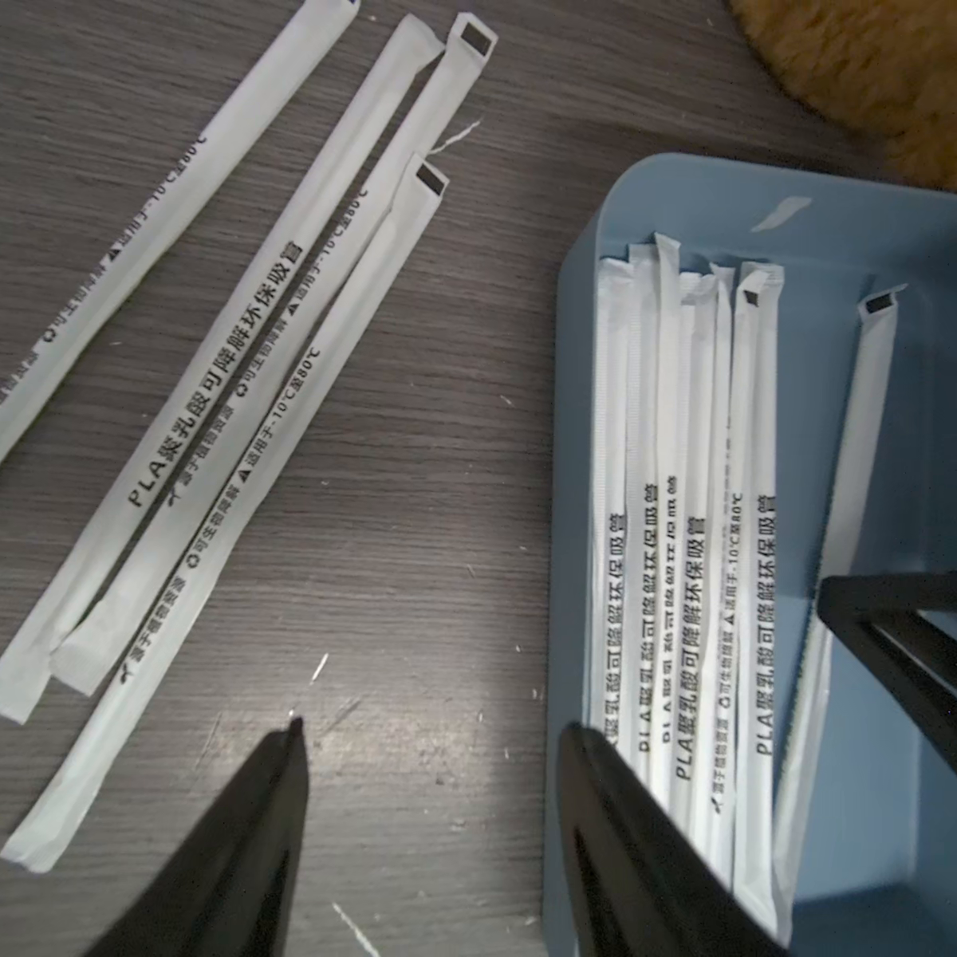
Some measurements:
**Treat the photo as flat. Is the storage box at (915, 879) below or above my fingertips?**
The storage box at (915, 879) appears below the fingertips in the photo.

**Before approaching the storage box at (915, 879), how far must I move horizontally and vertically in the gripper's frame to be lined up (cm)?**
The gripper should go 20.0 centimetres right and 15.0 centimetres down.

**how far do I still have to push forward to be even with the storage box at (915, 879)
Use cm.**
Something like 5.9 centimetres.

